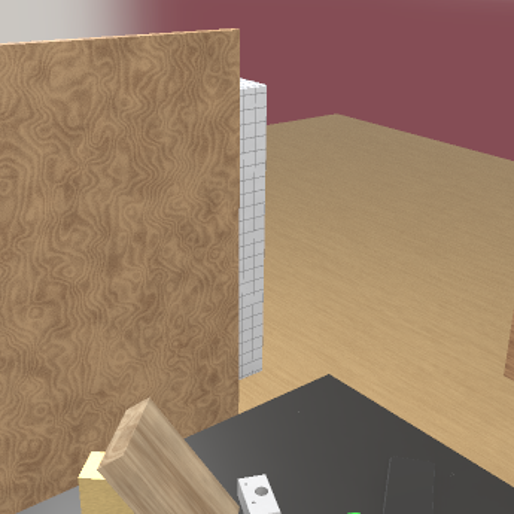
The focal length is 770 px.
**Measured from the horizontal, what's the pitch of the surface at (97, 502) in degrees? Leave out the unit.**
90

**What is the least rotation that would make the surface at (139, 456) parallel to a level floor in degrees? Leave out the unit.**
55

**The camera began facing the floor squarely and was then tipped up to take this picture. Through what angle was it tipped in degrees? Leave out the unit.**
67

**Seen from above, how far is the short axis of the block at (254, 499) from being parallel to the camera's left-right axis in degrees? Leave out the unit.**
14

